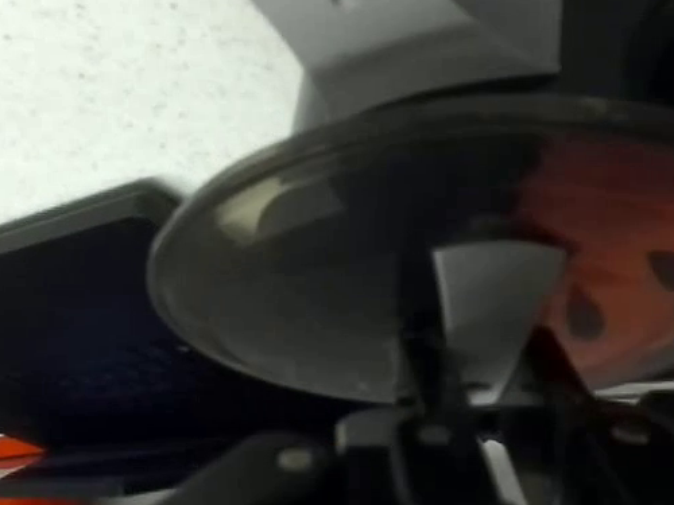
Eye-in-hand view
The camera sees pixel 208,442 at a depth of 0.587 metres.
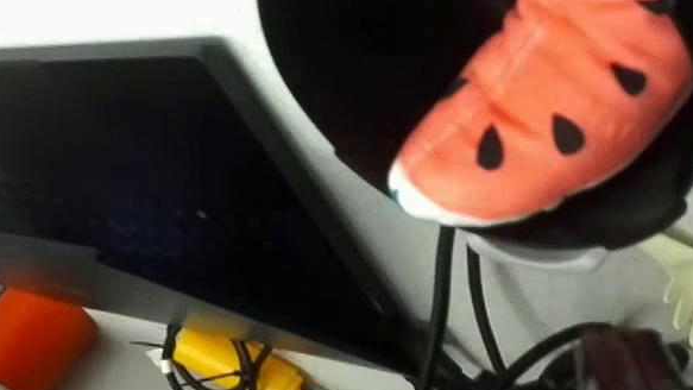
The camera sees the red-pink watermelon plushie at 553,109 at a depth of 0.208 metres.
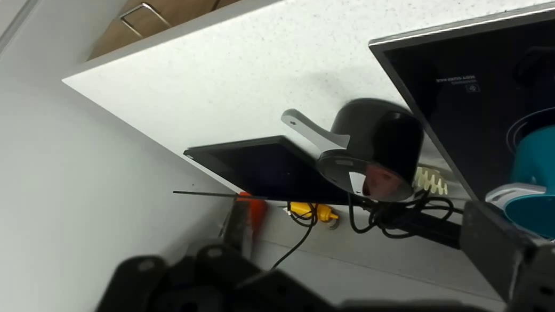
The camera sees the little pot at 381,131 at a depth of 0.434 metres.
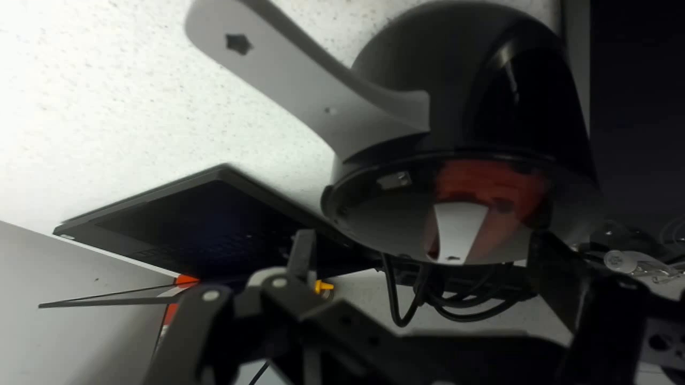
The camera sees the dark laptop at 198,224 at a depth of 0.430 metres.
